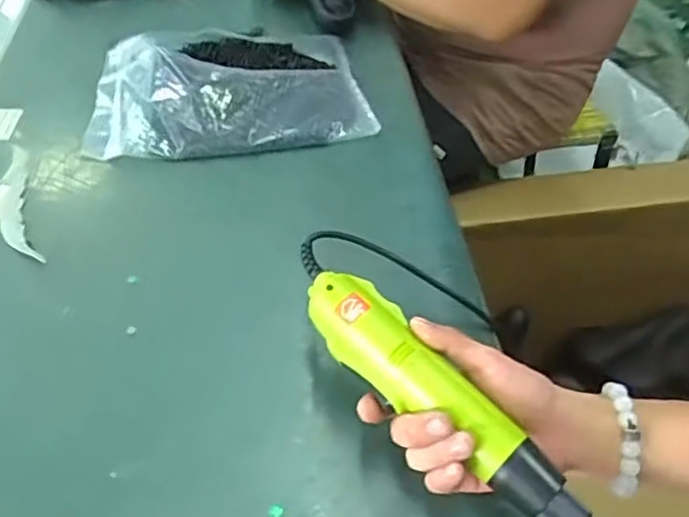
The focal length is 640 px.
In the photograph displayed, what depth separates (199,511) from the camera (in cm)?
42.0

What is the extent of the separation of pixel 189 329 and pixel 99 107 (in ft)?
1.047

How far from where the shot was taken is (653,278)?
1084mm

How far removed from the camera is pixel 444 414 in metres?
0.394

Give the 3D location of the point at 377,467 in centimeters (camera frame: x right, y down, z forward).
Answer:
(2.3, 14.4, 44.4)

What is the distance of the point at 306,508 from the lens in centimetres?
42.1

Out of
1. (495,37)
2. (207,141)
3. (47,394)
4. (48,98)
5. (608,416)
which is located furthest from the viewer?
(48,98)

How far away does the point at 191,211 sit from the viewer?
605mm

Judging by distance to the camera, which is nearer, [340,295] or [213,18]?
[340,295]

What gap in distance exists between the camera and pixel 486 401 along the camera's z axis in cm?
40.8

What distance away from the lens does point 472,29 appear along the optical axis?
2.931 ft

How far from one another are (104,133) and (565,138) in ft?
2.566

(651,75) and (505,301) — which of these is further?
(651,75)

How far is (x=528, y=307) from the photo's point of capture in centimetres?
108.0

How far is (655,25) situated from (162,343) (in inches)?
77.34

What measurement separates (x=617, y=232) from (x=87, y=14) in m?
0.847

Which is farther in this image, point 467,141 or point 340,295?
point 467,141

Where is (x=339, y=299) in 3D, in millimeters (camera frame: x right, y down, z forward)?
(-4, 29, 449)

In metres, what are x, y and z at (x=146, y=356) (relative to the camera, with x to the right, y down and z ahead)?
(-0.156, 0.077, 0.505)

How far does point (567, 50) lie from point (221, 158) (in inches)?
23.01

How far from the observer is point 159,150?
657mm

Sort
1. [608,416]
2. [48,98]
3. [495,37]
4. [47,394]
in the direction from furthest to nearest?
[48,98] > [495,37] > [47,394] > [608,416]

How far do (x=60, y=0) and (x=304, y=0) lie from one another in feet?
1.135
